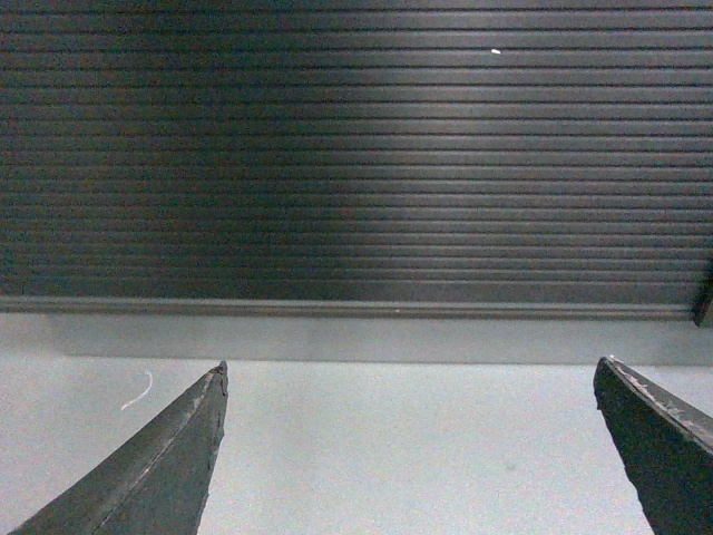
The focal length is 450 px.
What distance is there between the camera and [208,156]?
0.668 meters

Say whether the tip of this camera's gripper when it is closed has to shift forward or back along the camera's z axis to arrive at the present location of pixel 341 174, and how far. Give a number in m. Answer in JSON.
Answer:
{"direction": "forward", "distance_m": 0.577}

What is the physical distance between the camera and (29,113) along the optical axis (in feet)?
2.128

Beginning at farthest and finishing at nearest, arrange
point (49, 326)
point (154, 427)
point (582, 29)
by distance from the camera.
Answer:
point (49, 326) > point (582, 29) > point (154, 427)

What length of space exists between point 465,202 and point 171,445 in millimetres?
662

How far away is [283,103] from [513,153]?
13.31 inches

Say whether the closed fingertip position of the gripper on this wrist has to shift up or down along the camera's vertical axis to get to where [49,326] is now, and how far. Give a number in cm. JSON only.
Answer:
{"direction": "down", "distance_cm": 7.1}

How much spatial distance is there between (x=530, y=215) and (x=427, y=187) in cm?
17.0

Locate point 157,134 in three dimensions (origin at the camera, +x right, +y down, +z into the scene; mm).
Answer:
(-302, -210, 654)

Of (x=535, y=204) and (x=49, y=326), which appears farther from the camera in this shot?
(x=49, y=326)

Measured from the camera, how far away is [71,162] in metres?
0.681

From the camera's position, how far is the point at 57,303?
2.696ft

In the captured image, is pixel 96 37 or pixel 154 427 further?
pixel 96 37

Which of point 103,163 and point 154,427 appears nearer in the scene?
point 154,427

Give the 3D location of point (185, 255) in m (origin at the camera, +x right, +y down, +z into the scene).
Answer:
(-0.300, -0.037, 0.753)

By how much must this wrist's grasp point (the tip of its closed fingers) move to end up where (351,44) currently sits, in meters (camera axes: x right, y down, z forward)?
(-0.026, -0.332, 0.491)

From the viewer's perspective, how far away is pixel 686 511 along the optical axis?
73mm

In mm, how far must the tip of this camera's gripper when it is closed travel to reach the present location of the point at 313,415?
731

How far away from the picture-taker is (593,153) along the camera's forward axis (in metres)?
0.652

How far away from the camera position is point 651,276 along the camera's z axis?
75.5cm

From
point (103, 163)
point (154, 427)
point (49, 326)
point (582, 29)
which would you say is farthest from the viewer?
point (49, 326)

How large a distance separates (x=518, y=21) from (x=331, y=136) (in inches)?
11.27

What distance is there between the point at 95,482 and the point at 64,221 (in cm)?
80.8

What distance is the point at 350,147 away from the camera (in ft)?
2.162

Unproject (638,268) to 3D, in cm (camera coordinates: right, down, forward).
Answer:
(45.4, -1.6, 74.3)

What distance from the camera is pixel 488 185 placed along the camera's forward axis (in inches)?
26.81

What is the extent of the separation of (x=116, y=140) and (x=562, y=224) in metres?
0.690
